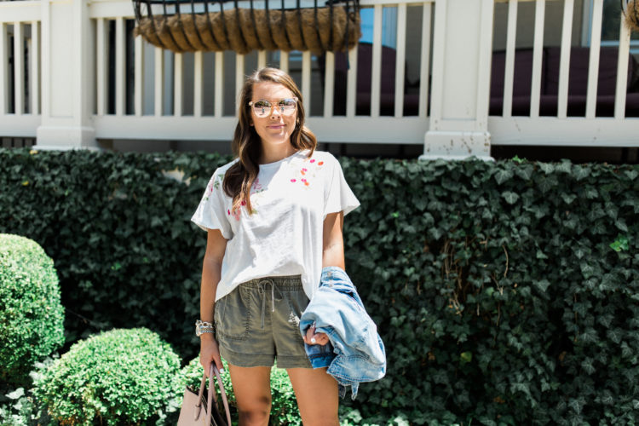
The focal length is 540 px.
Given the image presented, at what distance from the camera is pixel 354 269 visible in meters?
3.31

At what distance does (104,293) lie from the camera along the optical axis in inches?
154

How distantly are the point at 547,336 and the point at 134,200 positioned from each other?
285 cm

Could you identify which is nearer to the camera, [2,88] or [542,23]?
[542,23]

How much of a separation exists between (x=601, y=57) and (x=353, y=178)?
2.85 metres

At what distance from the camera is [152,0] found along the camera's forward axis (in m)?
3.92

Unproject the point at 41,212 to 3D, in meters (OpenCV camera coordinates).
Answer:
(-2.09, 0.00, 4.02)

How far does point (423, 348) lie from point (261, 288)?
1.65 m

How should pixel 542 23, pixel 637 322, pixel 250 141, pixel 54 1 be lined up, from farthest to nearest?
pixel 54 1 > pixel 542 23 > pixel 637 322 > pixel 250 141

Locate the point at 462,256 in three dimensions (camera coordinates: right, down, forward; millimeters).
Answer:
(831, 250, 3117)

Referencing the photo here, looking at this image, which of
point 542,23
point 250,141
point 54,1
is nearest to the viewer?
point 250,141

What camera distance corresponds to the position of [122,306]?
12.8ft

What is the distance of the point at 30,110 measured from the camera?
547 centimetres

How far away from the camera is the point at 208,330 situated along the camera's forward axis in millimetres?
2045

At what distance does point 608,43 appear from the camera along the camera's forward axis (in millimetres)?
5633

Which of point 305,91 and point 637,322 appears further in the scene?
point 305,91

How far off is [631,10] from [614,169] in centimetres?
97

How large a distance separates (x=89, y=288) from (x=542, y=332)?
310 cm

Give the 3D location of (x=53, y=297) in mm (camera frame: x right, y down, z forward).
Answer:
(-1760, 560, 3539)

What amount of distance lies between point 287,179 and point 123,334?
1.96 m

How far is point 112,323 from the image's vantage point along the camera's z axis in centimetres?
399

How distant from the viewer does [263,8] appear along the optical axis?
395cm

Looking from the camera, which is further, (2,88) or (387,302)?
(2,88)
